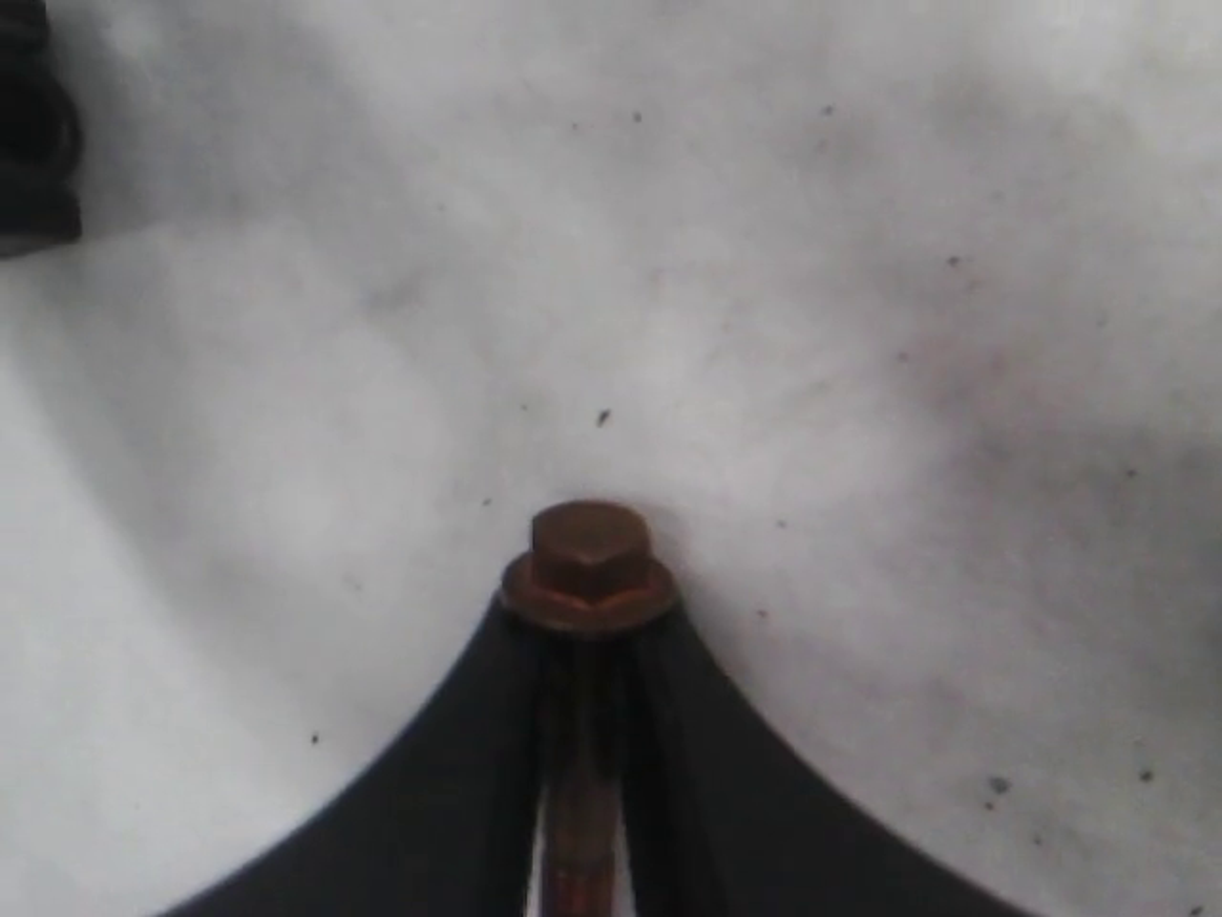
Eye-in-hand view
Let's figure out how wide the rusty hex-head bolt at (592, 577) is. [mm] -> 18 mm.
